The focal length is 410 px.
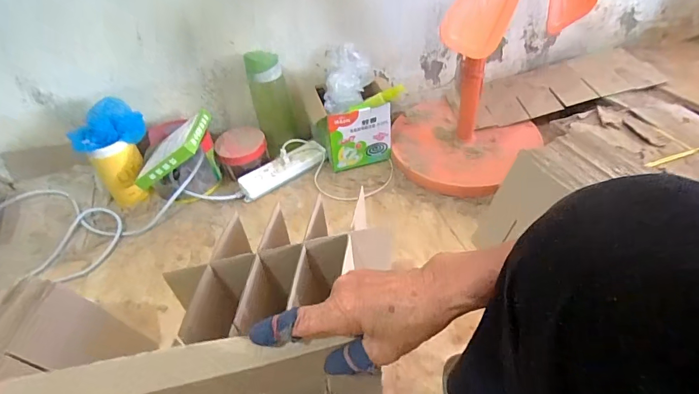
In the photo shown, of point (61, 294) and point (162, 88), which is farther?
point (162, 88)

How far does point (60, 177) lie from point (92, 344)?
54.6 cm

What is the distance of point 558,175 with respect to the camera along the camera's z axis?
577mm

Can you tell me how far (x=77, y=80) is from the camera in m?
0.806

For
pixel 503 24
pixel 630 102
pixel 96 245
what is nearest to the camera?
pixel 503 24

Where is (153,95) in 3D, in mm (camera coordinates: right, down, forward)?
(-406, -209, 843)

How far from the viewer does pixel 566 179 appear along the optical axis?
1.860 ft

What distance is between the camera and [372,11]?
34.11 inches

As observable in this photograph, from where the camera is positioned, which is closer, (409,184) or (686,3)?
(409,184)

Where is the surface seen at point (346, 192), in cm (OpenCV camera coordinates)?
(-0.7, -0.9, 82.2)

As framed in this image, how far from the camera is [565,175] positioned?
57.2 centimetres

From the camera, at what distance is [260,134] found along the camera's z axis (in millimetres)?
856

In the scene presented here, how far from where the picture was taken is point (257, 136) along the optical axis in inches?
33.77

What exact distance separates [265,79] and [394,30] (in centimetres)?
33.2

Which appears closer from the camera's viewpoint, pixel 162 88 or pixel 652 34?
pixel 162 88

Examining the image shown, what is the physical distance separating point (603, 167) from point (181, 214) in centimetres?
75.4

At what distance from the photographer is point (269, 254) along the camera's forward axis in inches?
19.88

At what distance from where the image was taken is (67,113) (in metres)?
0.844

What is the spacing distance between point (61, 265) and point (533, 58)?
3.709ft

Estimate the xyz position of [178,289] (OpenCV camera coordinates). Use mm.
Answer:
(-214, 115, 508)

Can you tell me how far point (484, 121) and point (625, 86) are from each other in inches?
13.43

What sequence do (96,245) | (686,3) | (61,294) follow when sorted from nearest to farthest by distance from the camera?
(61,294), (96,245), (686,3)

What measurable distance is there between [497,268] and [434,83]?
0.802 metres
